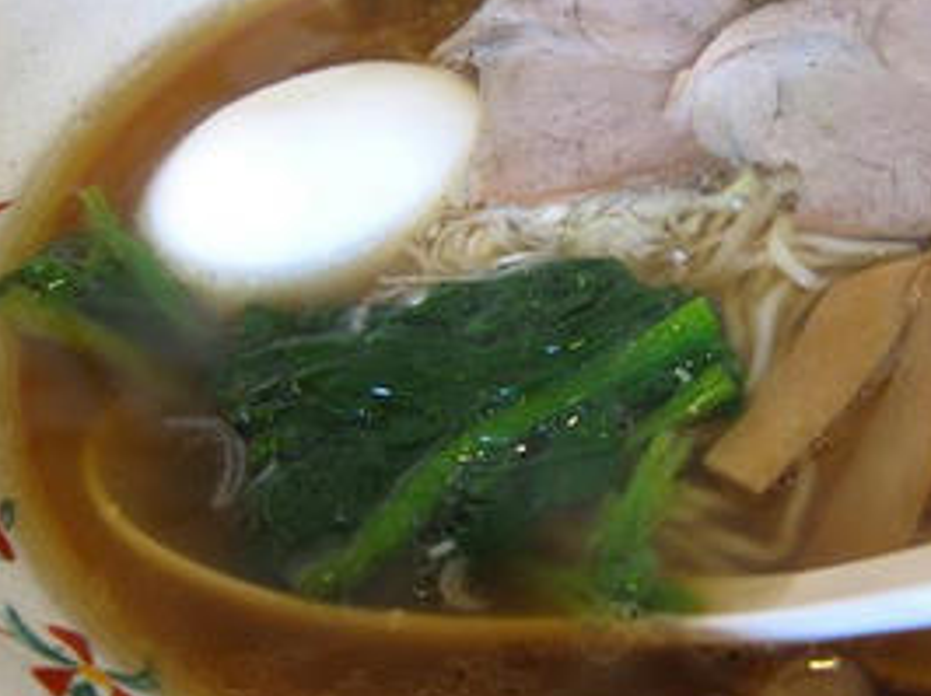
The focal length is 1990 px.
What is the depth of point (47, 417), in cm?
28.8
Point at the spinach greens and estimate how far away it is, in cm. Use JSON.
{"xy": [421, 410], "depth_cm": 28.0}
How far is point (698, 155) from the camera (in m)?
0.323
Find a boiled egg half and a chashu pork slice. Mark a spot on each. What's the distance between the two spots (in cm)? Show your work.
Boiled egg half: pixel (309, 180), depth ≈ 31.2 cm
Chashu pork slice: pixel (890, 99), depth ≈ 31.8 cm
Gap across the image ≈ 9.3 cm
Depth gap = 31.8 - 31.2 = 0.6 cm
Total distance = √(gap across the image² + depth gap²) = √(9.3² + 0.6²) = 9.3 cm
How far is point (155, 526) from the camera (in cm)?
27.7
